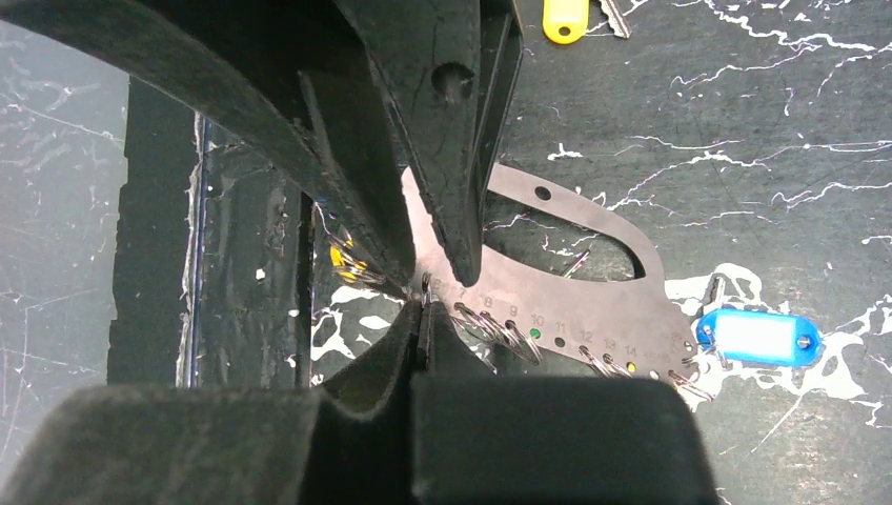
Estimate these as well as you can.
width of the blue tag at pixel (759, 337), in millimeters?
21
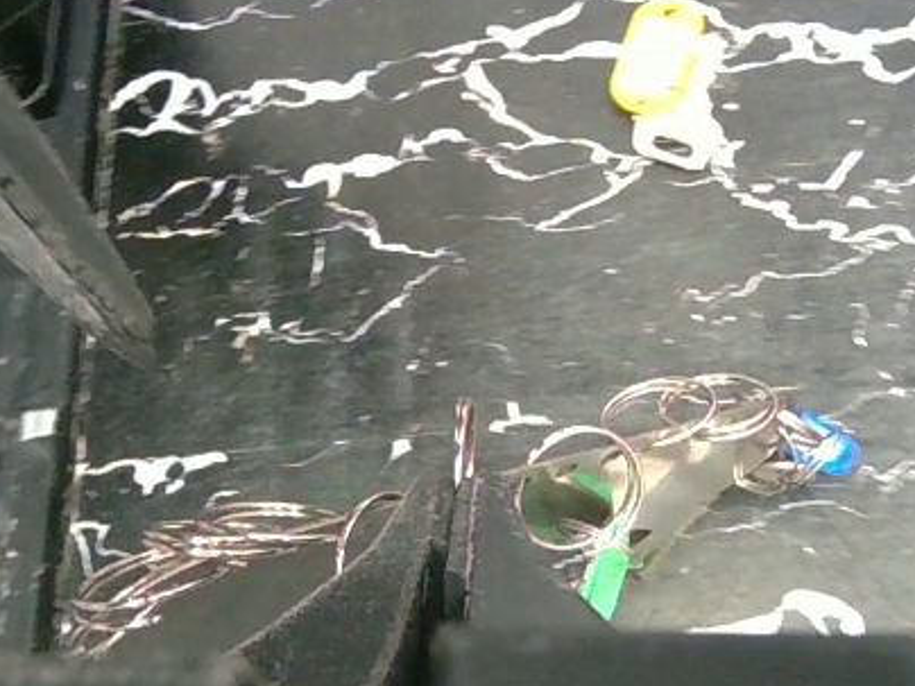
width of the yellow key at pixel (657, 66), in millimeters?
26
